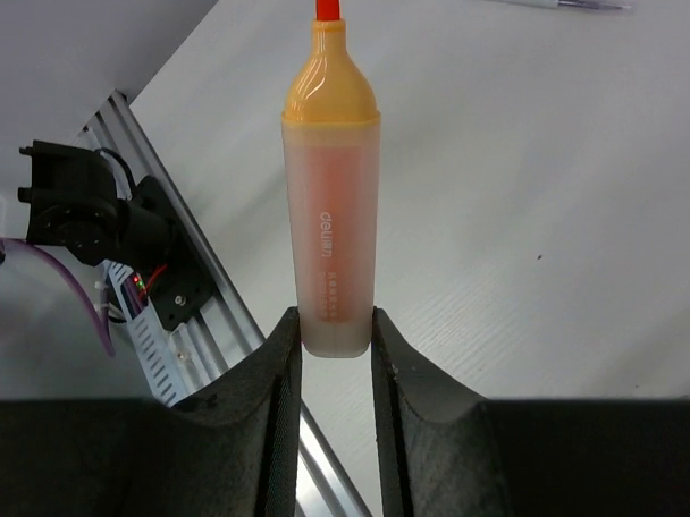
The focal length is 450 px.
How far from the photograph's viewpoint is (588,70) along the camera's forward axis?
0.323 meters

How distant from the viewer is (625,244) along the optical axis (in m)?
0.280

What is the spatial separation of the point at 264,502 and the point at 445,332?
0.262 meters

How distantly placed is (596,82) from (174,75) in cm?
50.0

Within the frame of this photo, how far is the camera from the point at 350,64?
103mm

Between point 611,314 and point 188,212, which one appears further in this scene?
point 188,212

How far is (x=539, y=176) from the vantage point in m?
0.318

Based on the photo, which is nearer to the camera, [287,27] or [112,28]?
[287,27]

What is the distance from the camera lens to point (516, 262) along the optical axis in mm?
308

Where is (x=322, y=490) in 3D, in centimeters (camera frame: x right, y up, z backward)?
(-1.6, -17.1, -32.5)

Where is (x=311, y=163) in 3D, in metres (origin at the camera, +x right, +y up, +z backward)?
(-0.008, 0.024, -0.110)

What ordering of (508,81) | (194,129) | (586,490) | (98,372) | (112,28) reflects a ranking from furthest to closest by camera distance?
(112,28) → (194,129) → (98,372) → (508,81) → (586,490)

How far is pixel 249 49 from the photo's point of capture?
521mm

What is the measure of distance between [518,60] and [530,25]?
0.033 meters

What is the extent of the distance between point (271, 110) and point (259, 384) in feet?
1.414

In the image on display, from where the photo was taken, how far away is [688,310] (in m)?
0.255

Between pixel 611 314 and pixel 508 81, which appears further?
pixel 508 81

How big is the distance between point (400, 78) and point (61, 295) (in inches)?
19.12

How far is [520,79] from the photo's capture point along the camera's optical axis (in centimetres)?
34.7

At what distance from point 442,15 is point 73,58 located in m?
0.497

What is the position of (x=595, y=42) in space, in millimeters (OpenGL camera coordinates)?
(186, 161, -327)

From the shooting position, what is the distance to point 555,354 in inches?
11.05

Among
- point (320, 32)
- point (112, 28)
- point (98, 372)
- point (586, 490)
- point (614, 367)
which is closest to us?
point (586, 490)
